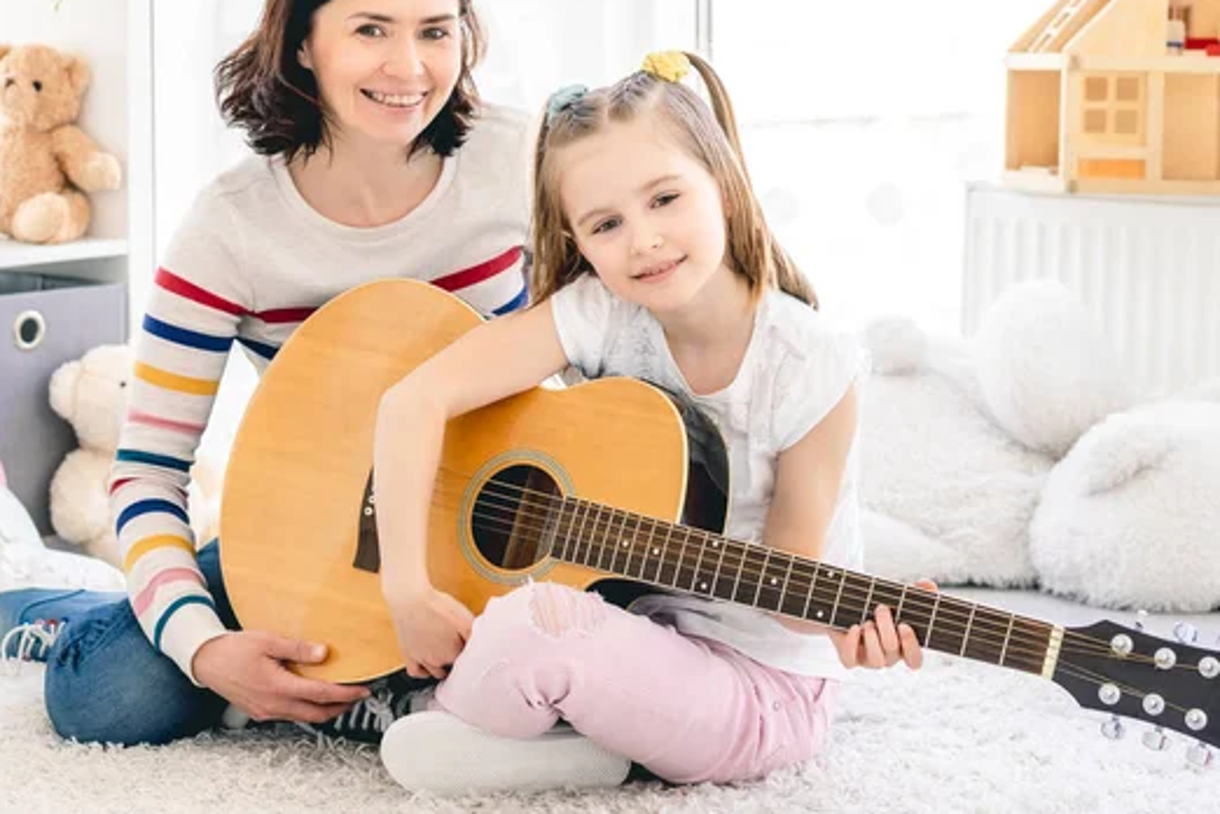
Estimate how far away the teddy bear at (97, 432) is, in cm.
266.0
